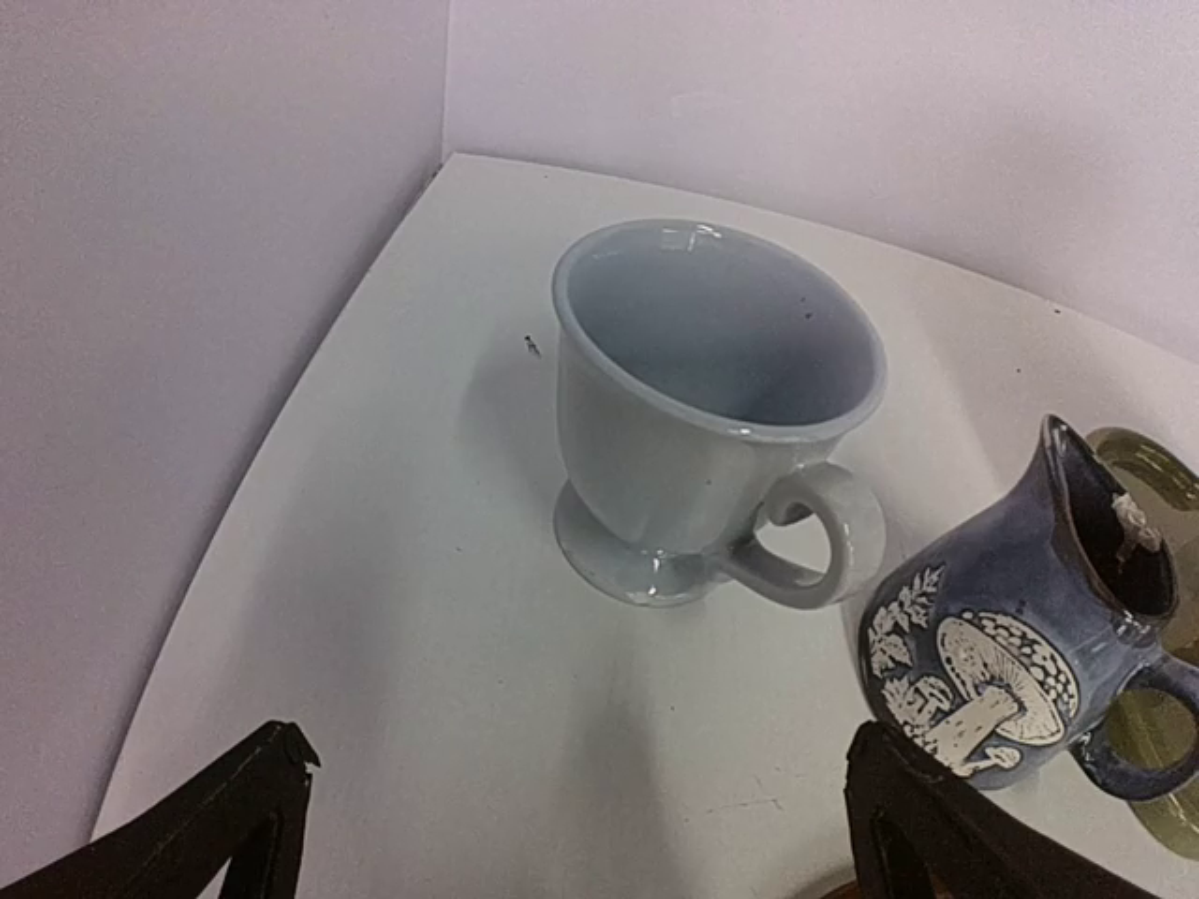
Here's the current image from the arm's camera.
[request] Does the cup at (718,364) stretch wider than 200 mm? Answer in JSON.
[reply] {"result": false}
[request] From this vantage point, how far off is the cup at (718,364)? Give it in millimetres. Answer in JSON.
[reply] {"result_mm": 196}
